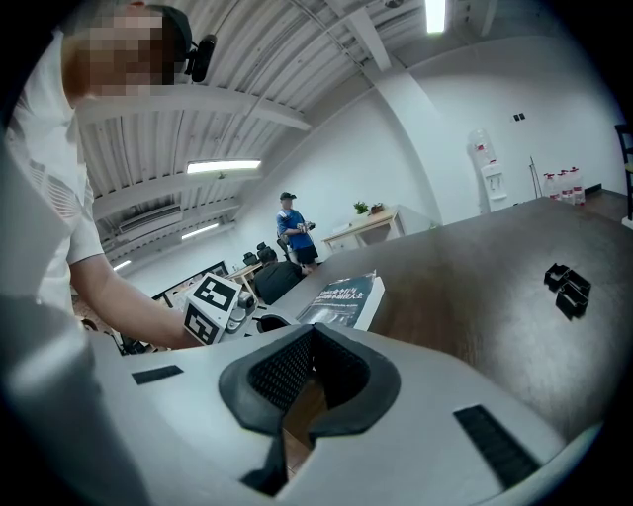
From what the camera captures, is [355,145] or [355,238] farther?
[355,238]

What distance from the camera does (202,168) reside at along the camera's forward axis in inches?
62.98

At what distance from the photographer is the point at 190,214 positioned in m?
3.331

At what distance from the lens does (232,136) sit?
6.521 ft

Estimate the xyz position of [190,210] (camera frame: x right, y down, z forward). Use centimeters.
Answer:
(-344.9, -107.3, 333.9)

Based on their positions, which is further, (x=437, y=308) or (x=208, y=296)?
(x=437, y=308)

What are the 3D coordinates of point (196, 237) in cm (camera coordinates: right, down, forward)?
(-387.1, -39.3, 409.1)

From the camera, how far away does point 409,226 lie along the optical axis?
2182mm

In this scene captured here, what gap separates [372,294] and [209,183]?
11.011ft

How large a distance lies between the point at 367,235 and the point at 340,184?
3.481 feet

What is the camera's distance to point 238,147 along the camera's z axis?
2.347m

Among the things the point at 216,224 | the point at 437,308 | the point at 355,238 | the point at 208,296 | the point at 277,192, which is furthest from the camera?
the point at 216,224

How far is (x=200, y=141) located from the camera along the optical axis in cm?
166.8

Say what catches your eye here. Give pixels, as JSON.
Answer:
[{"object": "book", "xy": [340, 296]}]

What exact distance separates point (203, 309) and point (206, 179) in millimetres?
3242

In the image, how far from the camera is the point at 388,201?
2227 mm

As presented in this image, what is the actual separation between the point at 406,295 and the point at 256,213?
4547mm

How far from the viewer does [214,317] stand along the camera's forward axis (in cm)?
15.7
